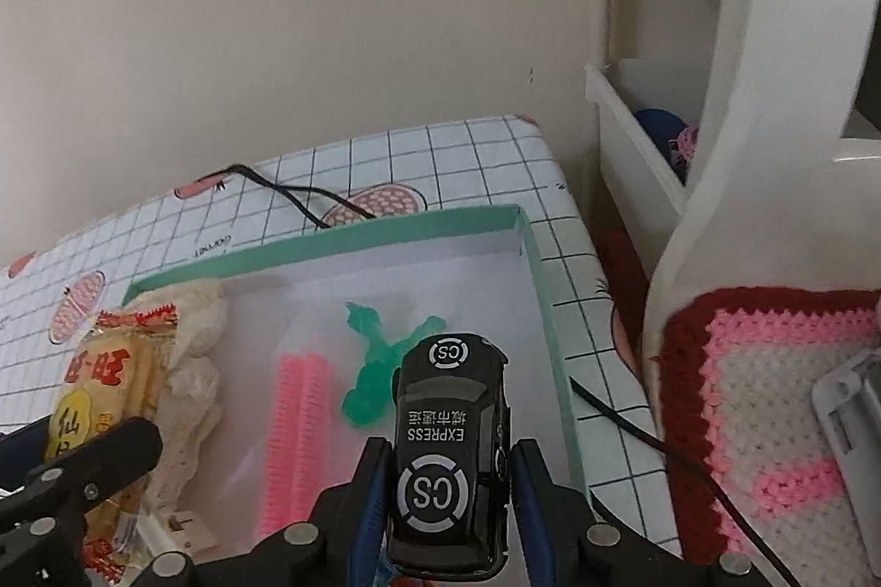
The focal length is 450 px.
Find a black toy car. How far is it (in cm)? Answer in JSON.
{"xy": [446, 452], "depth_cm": 10.3}
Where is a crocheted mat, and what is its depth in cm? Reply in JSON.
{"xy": [795, 402], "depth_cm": 16.3}
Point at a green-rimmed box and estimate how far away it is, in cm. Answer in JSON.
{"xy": [366, 238], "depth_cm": 21.6}
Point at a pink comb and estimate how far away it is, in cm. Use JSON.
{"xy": [292, 439], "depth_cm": 15.9}
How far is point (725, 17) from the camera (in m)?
0.13
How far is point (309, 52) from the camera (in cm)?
32.5
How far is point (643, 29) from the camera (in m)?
0.31
